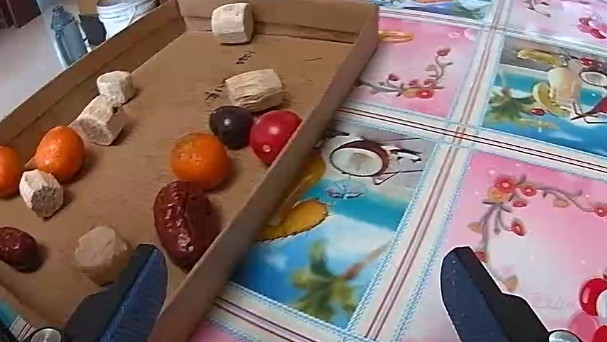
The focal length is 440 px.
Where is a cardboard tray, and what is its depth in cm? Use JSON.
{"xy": [318, 45], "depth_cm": 34.9}
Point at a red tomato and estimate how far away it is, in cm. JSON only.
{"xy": [271, 132], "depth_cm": 23.1}
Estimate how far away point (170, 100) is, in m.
0.311
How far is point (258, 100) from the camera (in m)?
0.270
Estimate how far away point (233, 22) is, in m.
0.351
